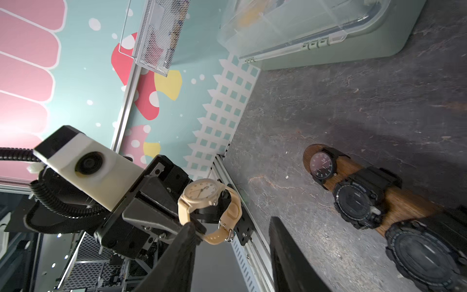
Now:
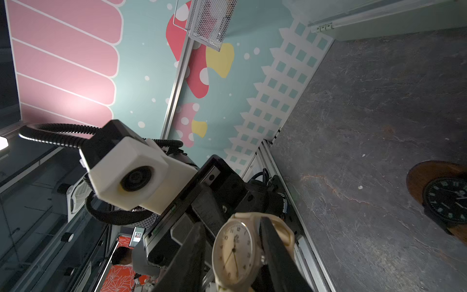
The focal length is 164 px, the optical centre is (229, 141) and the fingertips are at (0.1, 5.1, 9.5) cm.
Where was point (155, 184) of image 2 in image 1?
[105, 169]
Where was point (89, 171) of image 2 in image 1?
[46, 161]
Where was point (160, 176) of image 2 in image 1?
[110, 163]
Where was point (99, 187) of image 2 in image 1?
[58, 165]
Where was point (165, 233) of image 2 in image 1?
[117, 218]
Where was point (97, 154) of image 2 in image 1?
[53, 148]
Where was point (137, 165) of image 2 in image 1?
[90, 150]
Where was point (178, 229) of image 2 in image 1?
[129, 210]
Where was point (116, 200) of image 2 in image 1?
[73, 179]
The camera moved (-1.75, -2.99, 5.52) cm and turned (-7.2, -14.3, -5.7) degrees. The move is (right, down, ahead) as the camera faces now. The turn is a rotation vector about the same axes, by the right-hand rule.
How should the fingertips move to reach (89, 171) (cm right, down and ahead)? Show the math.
In image 1: (46, 161)
Lens distortion: small
Corrected for the turn = (46, 161) rotated by (7.2, 14.3, 5.7) degrees = (119, 125)
Disparity in y = 125 - 171 = -46 px
Pixels from centre = 125 - 141 = -16 px
Depth = (focal length × move down - pixels from centre × move ahead) / disparity = (164 × (-2.99) - (-16) × 5.52) / (-46) = (-490.36 - (-88.32)) / (-46) = -402.04 / (-46) = 8.7 cm
Right of the camera = (x - centre x) × depth / focal length = (89 - 229) × 8.7 / 164 = -7.4 cm
Down from the camera = (y - centre y) × depth / focal length = (171 - 141) × 8.7 / 164 = 1.6 cm
From the fingertips = (right, down, depth) - fingertips = (-7.4, 1.6, 8.7) - (0.1, 5.1, 9.5) = (-7.5, -3.5, -0.8) cm
Between the fingers? no
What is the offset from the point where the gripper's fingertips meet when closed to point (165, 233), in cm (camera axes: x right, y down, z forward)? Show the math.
In image 1: (117, 218)
Lens distortion: small
Corrected for the turn = (117, 218) rotated by (7.2, 14.3, 5.7) degrees = (168, 179)
Disparity in y = 179 - 233 = -54 px
Pixels from centre = 179 - 141 = 38 px
Depth = (focal length × move down - pixels from centre × move ahead) / disparity = (164 × (-2.99) - 38 × 5.52) / (-54) = (-490.36 - 209.76) / (-54) = -700.12 / (-54) = 13.0 cm
Right of the camera ≈ -5.1 cm
Down from the camera ≈ 6.8 cm
From the fingertips = (right, down, depth) - fingertips = (-5.1, 6.8, 13.0) - (0.1, 5.1, 9.5) = (-5.2, 1.7, 3.5) cm
Between the fingers? no
